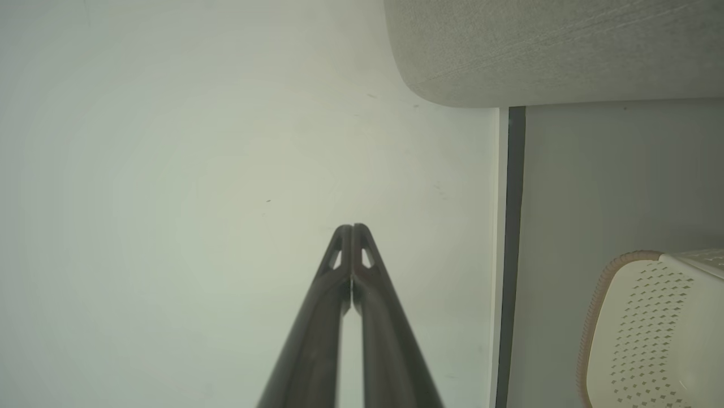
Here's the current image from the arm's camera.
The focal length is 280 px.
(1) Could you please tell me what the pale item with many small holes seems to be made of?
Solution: It seems to be made of plastic.
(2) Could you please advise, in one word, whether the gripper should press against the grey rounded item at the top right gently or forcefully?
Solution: Gently
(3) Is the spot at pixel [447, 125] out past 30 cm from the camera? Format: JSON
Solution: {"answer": true}
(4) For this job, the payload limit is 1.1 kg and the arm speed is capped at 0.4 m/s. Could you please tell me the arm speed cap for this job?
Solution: The arm speed is capped at 0.4 m/s.
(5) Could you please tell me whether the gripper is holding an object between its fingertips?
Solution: No, the gripper's fingertips are closed together with nothing visible between them.
